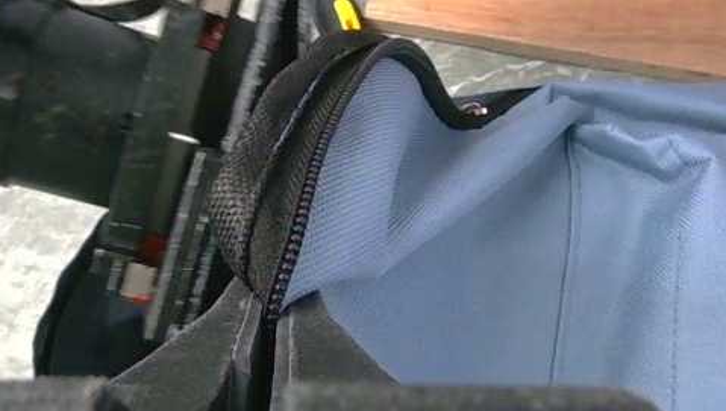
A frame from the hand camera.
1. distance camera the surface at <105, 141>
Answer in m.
0.173 metres
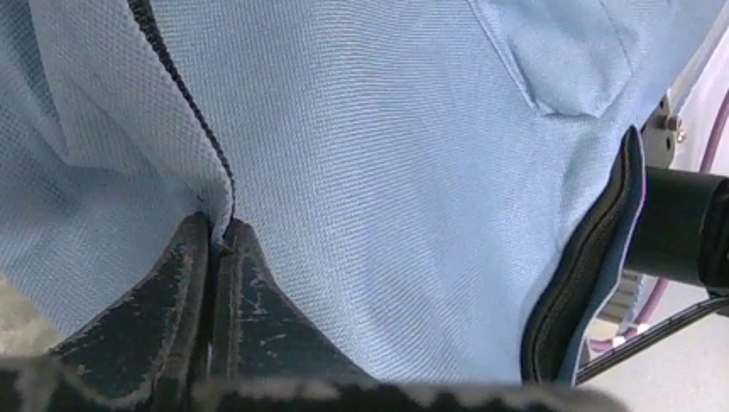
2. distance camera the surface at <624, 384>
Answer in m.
0.556 metres
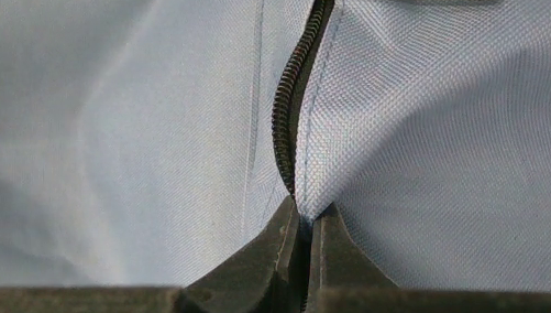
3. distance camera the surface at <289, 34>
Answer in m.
0.192 metres
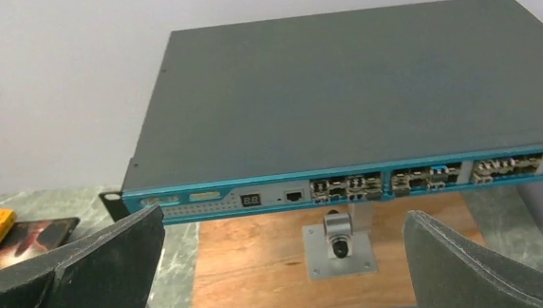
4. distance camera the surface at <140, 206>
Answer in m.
0.336 metres
